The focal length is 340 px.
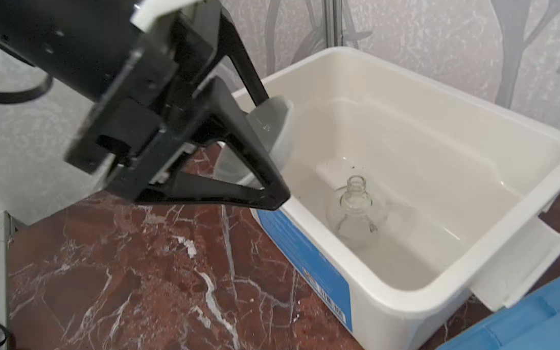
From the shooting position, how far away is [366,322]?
0.31 meters

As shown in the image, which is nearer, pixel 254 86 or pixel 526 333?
pixel 254 86

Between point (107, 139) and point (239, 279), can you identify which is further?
point (239, 279)

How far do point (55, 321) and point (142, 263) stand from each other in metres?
0.12

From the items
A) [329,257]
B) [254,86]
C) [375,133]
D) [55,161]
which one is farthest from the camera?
[55,161]

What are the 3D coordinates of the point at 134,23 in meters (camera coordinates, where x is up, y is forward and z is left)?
(0.057, 0.138, 0.058)

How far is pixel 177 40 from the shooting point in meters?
0.15

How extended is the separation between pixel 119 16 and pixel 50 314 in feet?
1.49

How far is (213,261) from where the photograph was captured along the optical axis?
47.7 cm

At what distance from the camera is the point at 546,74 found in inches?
18.73

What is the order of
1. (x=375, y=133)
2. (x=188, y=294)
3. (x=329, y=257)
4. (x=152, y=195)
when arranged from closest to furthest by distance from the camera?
(x=152, y=195) → (x=329, y=257) → (x=188, y=294) → (x=375, y=133)

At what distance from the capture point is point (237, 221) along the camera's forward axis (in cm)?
52.0

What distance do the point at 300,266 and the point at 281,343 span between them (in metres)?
0.08

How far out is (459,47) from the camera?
56.9cm

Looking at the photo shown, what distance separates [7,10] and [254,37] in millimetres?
626

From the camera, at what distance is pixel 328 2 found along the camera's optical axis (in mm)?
747

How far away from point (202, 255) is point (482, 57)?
1.701 ft

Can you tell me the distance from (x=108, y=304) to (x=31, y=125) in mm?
324

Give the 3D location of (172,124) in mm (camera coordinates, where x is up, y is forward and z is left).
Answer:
(19, 139, 43)

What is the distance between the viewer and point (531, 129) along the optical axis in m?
0.31

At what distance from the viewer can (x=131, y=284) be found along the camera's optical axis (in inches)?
18.53

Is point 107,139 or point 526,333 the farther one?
point 526,333

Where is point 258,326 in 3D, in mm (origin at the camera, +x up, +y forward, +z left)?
(-164, 404, 25)
